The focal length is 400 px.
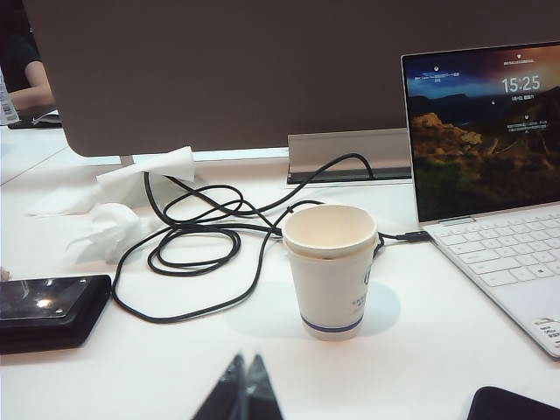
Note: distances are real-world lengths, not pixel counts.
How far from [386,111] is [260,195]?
27.5 cm

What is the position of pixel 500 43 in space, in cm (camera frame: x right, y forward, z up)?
(33.7, 63.0, 26.5)

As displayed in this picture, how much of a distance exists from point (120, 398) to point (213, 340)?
0.079m

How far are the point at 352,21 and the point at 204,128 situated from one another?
1.007 feet

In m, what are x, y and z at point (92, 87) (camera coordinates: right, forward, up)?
(-0.340, 0.697, 0.217)

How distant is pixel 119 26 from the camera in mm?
649

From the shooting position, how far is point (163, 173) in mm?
570

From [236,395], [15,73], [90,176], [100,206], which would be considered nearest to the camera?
[236,395]

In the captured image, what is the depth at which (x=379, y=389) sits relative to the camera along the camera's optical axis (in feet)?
0.916

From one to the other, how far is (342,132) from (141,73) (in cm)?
35.8

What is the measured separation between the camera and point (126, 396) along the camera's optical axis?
289mm

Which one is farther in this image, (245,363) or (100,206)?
(100,206)

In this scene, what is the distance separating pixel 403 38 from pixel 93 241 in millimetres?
545

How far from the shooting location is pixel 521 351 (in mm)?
301

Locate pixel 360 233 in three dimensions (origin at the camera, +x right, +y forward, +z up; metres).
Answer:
(0.059, 0.321, -0.018)

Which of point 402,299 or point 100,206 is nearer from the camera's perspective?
point 402,299

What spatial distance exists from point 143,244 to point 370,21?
478mm

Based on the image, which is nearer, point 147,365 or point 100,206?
point 147,365

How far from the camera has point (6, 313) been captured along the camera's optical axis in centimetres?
34.3

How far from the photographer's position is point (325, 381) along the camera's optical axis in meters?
0.289

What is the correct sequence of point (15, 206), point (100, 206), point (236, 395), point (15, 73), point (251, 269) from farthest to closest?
point (15, 73) > point (15, 206) > point (100, 206) > point (251, 269) > point (236, 395)

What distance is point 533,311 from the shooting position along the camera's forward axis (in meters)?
0.328

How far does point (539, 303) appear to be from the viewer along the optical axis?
337 mm
